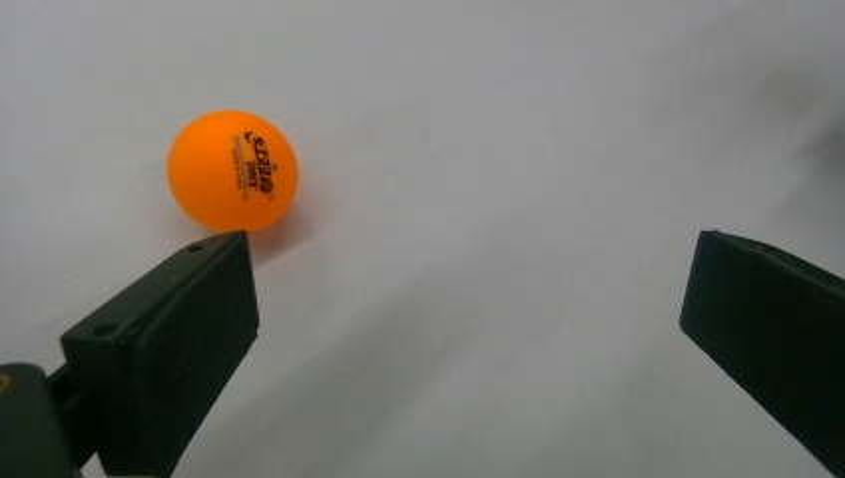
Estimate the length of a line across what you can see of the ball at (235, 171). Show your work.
Real size ~ 3.8 cm
Opposite edges: (168, 171), (297, 171)
Size in pixels = 297 - 168 = 129 px
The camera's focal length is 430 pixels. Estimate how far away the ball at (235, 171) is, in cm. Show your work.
Depth = focal length * real size / size in pixels = 430 * 3.8 / 129 = 12.7 cm
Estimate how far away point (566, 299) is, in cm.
16.1
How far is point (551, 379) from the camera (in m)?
0.145
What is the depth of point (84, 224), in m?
0.149
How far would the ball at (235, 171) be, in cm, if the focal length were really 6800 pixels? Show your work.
Depth = focal length * real size / size in pixels = 6800 * 3.8 / 129 = 200.3 cm
